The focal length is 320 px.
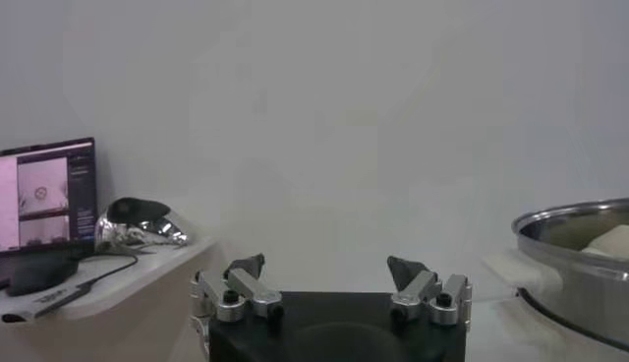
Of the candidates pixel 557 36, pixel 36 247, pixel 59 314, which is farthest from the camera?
pixel 36 247

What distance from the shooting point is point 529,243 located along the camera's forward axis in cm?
33.7

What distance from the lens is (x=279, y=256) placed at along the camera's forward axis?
28.26 inches

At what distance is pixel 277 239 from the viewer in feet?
2.350

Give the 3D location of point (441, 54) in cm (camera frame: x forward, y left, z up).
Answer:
(65.3, -25.5, 25.9)

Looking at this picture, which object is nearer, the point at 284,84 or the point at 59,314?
the point at 59,314

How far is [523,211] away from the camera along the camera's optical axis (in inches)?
25.37

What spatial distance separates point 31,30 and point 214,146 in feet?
1.775

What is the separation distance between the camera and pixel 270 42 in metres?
0.699

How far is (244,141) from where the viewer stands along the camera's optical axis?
2.348 ft

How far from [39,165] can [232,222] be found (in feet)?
1.582

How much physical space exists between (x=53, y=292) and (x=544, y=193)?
33.81 inches

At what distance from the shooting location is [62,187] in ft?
2.439

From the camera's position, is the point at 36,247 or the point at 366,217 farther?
the point at 36,247

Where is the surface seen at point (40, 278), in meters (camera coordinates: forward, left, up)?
(0.482, 0.414, -0.145)

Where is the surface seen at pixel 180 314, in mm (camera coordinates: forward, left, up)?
(762, 322, -312)

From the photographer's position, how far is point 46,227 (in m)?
0.741

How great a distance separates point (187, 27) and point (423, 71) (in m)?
0.528

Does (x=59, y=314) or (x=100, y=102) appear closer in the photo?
(x=59, y=314)

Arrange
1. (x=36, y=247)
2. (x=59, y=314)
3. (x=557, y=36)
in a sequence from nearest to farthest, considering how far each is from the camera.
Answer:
(x=59, y=314) → (x=557, y=36) → (x=36, y=247)

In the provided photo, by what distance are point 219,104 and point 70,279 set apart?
0.427 m

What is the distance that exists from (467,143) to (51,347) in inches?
44.16

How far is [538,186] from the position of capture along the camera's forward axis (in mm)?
636
